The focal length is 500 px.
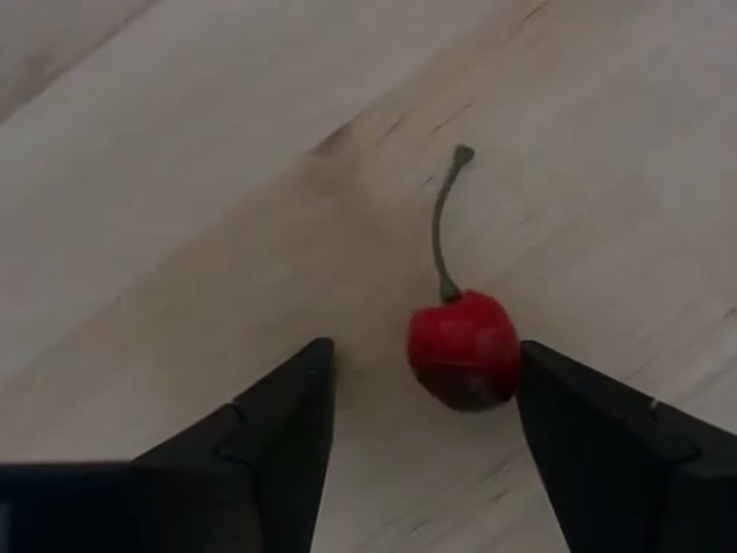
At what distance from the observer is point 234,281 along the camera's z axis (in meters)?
0.12

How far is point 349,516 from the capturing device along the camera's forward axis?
0.12 m

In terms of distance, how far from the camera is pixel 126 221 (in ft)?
0.39

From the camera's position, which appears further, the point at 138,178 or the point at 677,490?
the point at 138,178

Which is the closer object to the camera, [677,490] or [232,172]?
[677,490]

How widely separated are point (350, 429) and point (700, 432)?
0.08 metres

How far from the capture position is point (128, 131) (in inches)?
4.57

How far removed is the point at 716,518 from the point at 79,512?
60 mm

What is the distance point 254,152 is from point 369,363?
0.06 meters

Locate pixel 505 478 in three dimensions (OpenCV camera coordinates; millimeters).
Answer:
(34, 50, 121)

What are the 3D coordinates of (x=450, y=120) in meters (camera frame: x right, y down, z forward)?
(0.019, -0.036, 0.115)

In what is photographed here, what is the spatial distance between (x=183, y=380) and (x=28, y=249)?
4.8cm

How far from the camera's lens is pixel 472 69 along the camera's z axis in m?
0.11

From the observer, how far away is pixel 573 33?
0.373 ft

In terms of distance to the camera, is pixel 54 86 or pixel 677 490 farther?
pixel 54 86

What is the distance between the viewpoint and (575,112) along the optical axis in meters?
0.12

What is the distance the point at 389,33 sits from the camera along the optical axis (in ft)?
0.37
